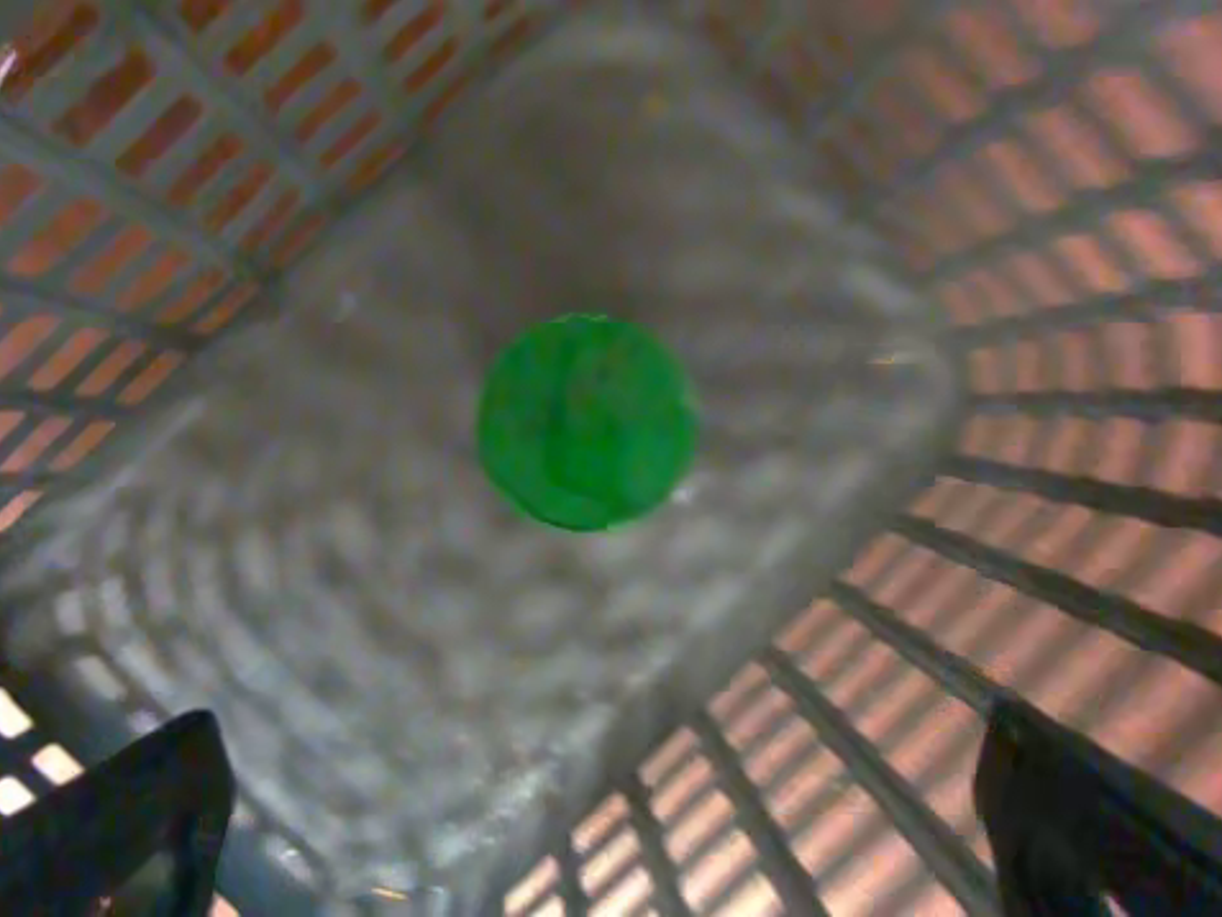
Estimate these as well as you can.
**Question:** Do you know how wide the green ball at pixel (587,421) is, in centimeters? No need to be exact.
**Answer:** 7 cm wide.

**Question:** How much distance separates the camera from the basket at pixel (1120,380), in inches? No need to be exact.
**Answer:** 10 in or so.

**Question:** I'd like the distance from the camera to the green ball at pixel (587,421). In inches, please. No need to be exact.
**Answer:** The green ball at pixel (587,421) sits about 10 in away.

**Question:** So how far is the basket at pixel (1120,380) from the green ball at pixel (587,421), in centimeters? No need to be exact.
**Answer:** Roughly 16 cm.

